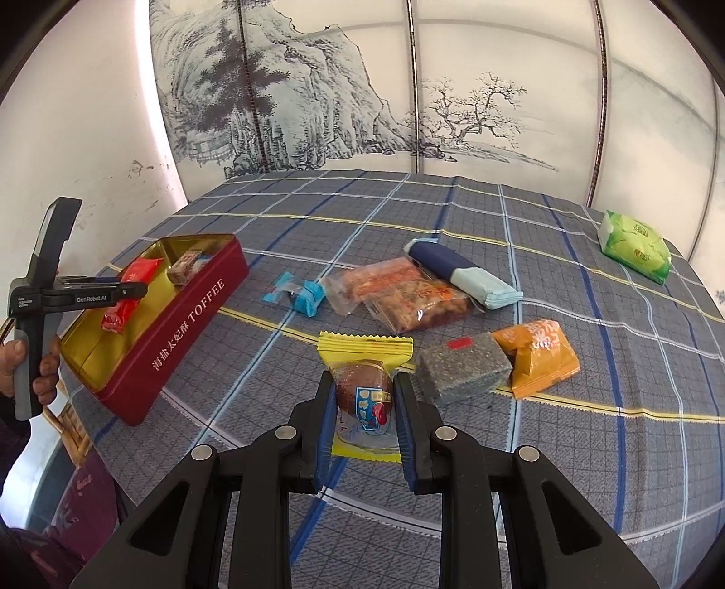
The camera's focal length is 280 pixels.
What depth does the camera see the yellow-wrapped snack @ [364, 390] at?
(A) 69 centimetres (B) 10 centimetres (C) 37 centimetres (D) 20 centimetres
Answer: B
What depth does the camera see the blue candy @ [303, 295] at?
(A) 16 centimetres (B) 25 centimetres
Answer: B
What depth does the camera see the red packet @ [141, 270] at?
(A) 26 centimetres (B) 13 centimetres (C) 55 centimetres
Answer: A
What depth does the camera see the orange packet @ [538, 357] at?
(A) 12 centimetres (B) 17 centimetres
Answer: B
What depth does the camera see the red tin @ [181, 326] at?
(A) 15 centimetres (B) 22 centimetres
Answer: B
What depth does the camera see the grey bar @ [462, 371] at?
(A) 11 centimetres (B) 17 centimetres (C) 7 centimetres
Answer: B
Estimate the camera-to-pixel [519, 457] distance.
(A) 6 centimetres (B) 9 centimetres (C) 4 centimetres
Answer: A
